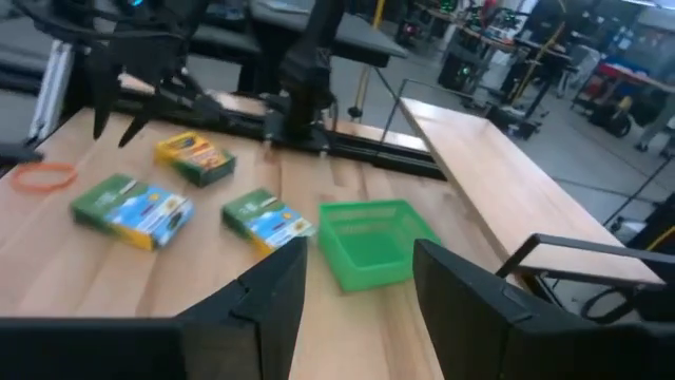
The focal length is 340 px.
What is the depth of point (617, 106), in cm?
460.2
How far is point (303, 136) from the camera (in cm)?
65.8
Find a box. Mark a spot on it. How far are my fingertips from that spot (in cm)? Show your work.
Where the fingertips would meet: at (369, 250), depth ~ 10.9 cm
Box: at (132, 210), depth ~ 38.7 cm
Ahead = object depth - fingertip depth = 38.7 - 10.9 = 27.8 cm
Right of the fingertips ~ -24.2 cm
Down from the fingertips ~ 0.3 cm
Straight-line distance = sqrt(ahead**2 + right**2 + down**2) = sqrt(27.8**2 + (-24.2)**2 + 0.3**2) = 36.9 cm
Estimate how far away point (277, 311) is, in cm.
7.0
